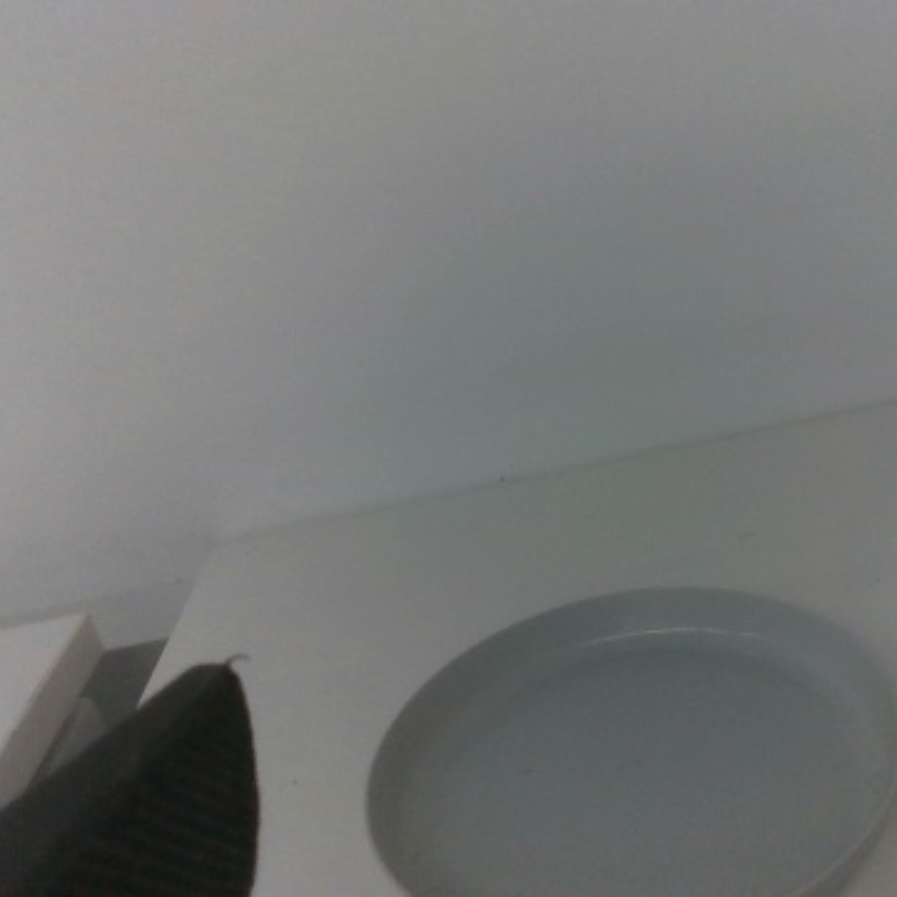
The gap from the gripper tips to the light grey bowl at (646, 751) is around 30.6 cm.
